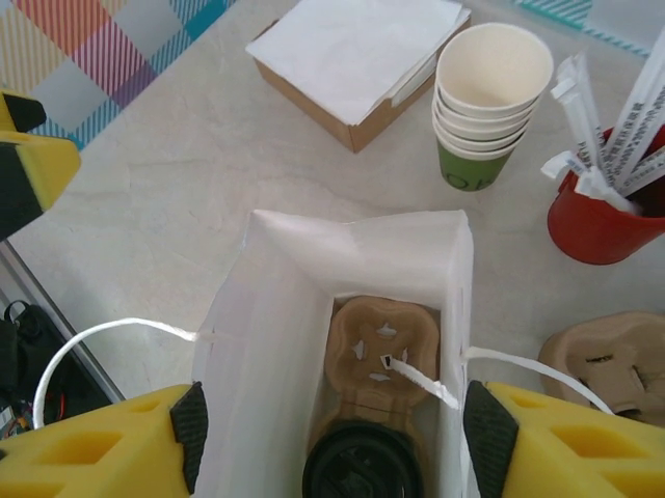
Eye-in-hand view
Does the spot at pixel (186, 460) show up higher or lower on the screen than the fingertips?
lower
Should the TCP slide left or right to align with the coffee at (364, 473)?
right
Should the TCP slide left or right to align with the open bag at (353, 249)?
right
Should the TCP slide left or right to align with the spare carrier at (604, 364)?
right
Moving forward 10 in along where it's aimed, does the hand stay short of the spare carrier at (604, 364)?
no
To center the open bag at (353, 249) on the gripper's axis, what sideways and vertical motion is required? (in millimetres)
13 mm right, then 34 mm down
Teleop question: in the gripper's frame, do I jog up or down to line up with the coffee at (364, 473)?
down
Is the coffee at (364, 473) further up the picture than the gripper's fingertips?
no
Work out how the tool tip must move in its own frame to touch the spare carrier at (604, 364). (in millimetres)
237 mm right, then 171 mm down, then 203 mm forward
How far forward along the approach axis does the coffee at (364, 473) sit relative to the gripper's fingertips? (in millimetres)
122 mm
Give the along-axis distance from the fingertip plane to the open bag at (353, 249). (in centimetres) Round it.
15 cm
